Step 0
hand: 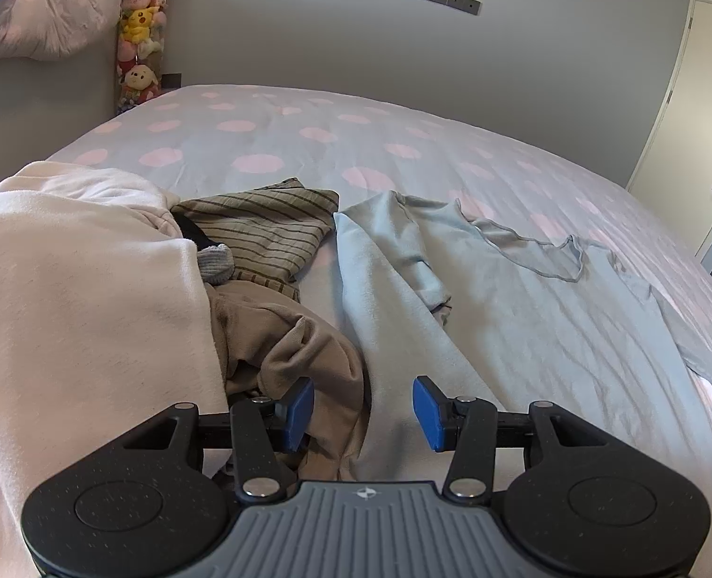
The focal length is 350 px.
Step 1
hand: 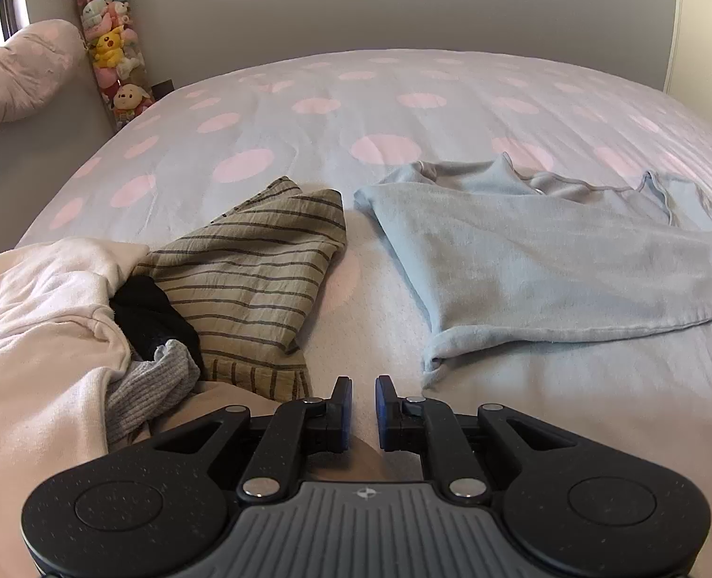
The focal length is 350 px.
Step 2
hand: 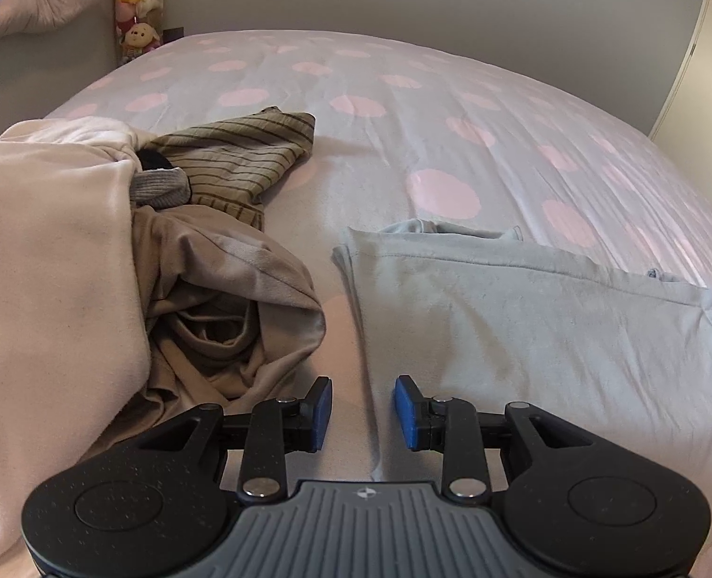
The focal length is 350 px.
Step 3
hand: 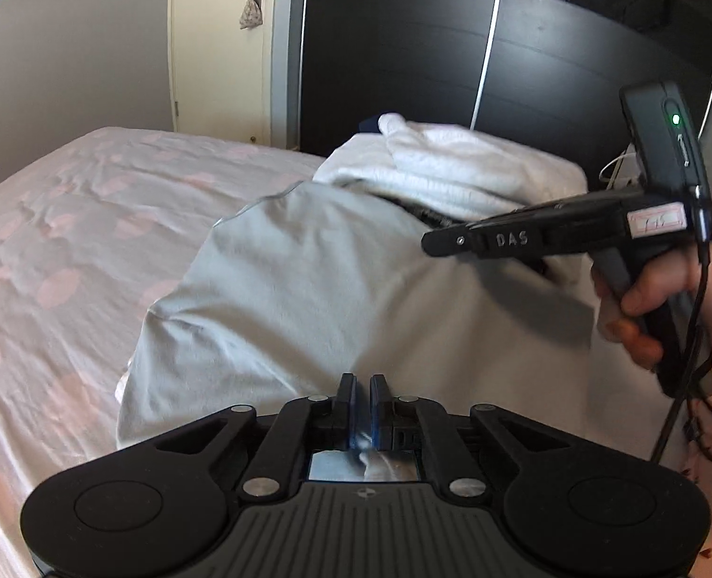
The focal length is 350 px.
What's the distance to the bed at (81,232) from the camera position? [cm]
39.2 centimeters

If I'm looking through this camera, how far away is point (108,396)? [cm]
22.7 centimeters

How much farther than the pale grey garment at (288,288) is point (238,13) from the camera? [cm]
116.4 centimeters

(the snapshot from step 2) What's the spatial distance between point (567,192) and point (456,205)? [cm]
19.4 centimeters

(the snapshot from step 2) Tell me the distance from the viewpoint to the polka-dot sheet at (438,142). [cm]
37.3 centimeters

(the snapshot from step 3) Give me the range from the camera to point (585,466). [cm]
5.5 centimeters

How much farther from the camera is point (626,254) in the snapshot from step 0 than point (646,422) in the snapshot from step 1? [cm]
38.4 centimeters

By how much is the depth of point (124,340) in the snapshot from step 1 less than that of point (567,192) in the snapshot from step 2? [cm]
21.9 centimeters

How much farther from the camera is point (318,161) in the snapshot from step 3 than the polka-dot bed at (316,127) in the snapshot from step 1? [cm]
17.5 centimeters

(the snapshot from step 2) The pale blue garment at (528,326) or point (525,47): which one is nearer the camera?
the pale blue garment at (528,326)

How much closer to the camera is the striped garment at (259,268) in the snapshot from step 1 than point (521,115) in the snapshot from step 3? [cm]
90.5 centimeters

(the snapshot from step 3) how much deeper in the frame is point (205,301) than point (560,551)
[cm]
16.7 centimeters

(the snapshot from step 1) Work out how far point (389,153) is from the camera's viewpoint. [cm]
33.6 centimeters

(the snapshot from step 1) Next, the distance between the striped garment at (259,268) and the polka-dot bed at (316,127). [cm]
26.3 centimeters

